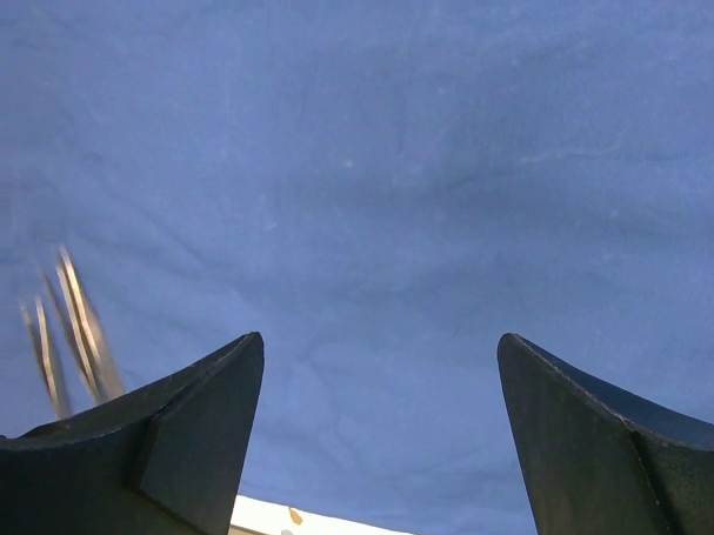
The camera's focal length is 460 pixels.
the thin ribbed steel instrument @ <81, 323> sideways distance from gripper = 21 cm to the left
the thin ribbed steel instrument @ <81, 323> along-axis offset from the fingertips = 10 cm
